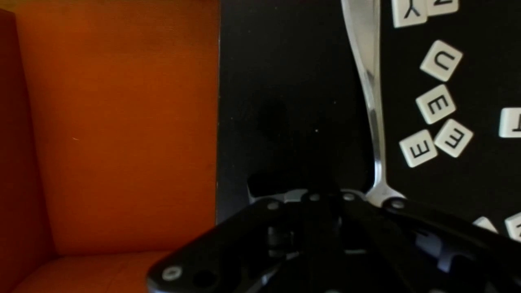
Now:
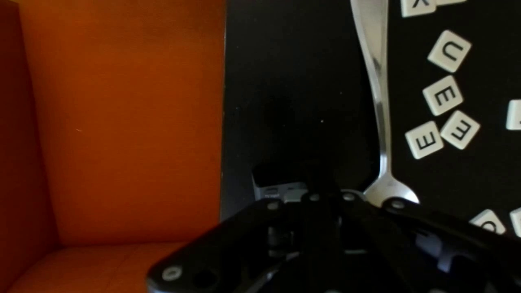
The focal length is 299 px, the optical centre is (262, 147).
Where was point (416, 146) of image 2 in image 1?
[410, 155]
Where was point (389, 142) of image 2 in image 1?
[383, 150]
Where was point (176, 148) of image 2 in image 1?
[173, 156]
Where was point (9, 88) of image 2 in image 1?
[5, 97]
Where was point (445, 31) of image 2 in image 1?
[437, 41]
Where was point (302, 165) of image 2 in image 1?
[297, 174]
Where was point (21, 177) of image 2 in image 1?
[17, 186]
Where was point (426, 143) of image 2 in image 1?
[420, 151]
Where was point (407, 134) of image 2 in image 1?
[401, 142]
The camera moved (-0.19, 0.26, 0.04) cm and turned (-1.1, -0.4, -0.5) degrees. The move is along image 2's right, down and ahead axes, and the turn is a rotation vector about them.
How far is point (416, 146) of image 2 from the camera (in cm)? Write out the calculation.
Same point in image 1: (410, 155)
Lens distortion: small
Corrected for the turn = (410, 155) rotated by (1.1, 0.4, 0.5) degrees = (413, 151)
Shift in y = 151 − 146 = 5 px, too small to triangulate
Estimated depth ≈ 19.1 cm
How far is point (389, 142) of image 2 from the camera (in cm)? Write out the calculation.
Same point in image 1: (383, 150)
Lens distortion: small
Corrected for the turn = (383, 150) rotated by (1.1, 0.4, 0.5) degrees = (385, 145)
Shift in x = 385 − 389 = -4 px, too small to triangulate
Estimated depth ≈ 18.5 cm
